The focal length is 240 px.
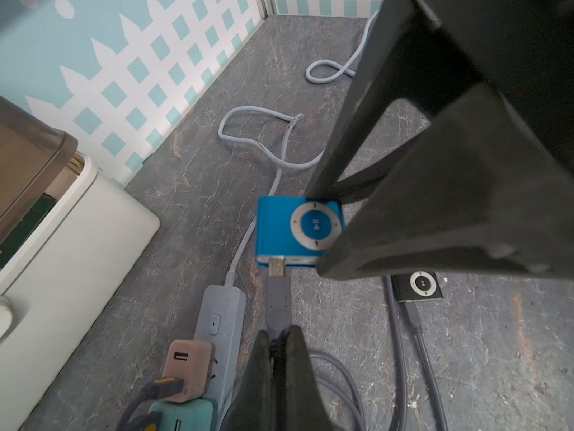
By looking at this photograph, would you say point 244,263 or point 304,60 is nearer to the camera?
point 244,263

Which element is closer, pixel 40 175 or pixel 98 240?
pixel 40 175

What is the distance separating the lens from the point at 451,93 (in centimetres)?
7.0

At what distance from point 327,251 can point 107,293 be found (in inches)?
13.46

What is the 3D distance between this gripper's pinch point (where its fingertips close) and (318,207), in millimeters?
57

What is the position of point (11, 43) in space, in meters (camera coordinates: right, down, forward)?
(-0.346, -0.201, 0.281)

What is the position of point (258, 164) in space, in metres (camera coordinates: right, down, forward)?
(-0.045, -0.076, 0.373)

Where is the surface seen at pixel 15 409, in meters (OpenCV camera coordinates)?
(-0.299, 0.200, 0.258)

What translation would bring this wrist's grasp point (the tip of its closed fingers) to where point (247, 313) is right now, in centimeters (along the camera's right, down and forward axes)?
(-4.2, 5.7, 18.3)

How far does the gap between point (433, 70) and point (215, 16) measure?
0.601 metres

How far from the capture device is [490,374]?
21.7 centimetres

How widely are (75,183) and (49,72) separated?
21.7 centimetres

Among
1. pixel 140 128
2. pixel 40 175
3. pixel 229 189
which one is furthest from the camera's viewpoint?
pixel 140 128

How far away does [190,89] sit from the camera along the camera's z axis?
0.509m

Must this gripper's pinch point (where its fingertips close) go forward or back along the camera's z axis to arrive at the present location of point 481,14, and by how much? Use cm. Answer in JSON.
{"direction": "back", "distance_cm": 5.5}

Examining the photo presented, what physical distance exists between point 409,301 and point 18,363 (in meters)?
0.402

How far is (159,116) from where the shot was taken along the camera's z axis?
1.547 feet

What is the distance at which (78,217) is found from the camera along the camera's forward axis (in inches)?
9.53

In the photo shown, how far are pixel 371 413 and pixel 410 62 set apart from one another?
259mm

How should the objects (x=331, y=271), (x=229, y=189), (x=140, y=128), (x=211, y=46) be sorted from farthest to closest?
(x=211, y=46), (x=140, y=128), (x=229, y=189), (x=331, y=271)

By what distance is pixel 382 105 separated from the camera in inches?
2.92

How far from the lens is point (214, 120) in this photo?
1.451 ft

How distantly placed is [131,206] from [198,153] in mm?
151

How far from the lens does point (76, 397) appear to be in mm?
278

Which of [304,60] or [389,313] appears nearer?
[389,313]

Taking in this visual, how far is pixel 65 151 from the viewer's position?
0.218m

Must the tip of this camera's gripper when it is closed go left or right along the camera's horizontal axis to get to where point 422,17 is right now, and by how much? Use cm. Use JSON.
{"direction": "right", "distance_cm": 3.6}
